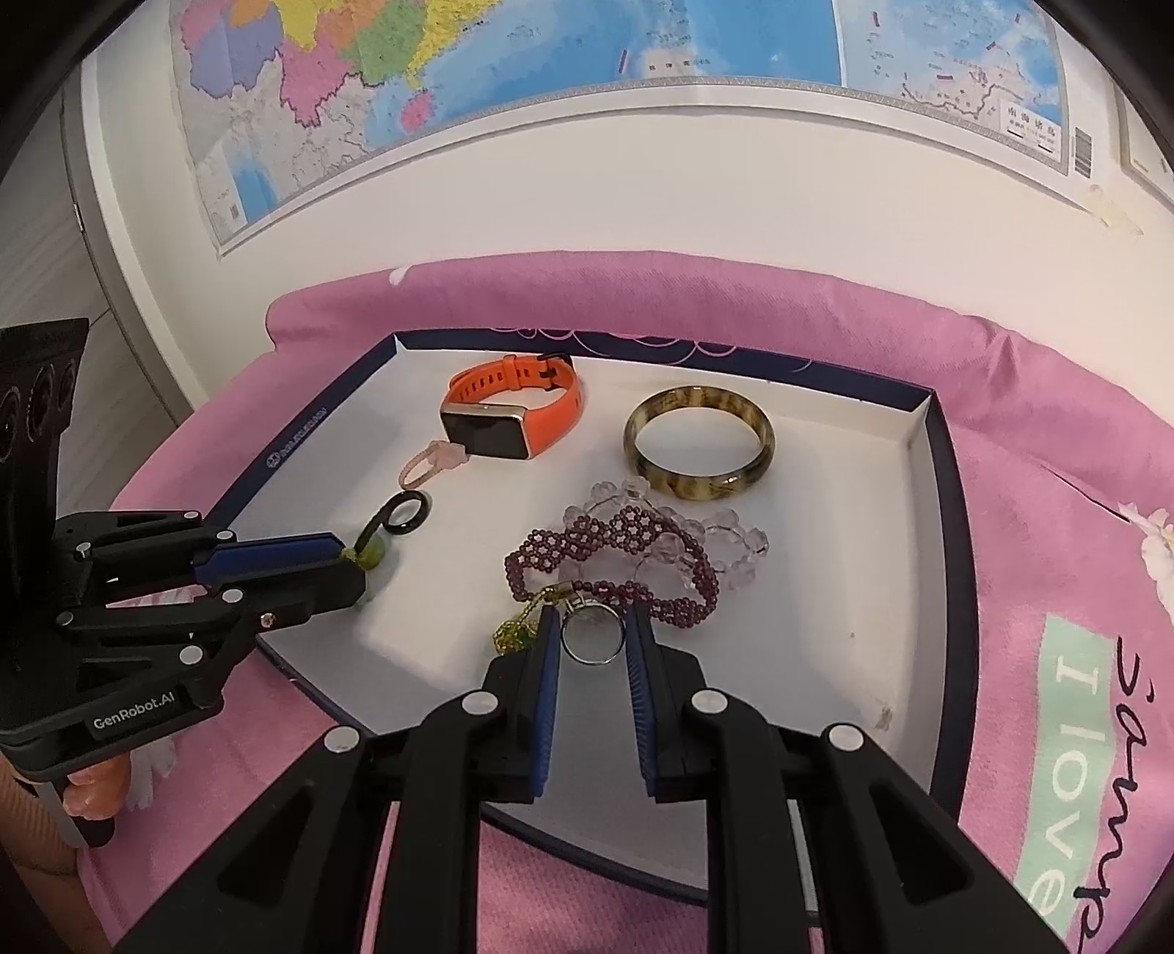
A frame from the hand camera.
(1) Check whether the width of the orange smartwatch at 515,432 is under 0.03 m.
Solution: Nope
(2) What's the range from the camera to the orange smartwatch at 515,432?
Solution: It's about 18.1 cm away.
